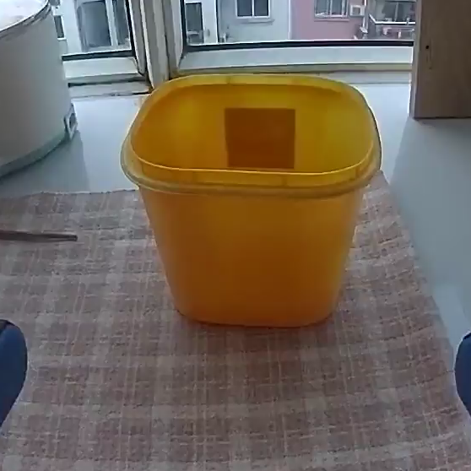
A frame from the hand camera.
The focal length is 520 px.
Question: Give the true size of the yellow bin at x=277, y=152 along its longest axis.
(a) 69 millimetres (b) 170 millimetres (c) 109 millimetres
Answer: b

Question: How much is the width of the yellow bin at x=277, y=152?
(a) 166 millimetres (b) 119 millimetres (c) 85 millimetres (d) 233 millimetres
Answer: b

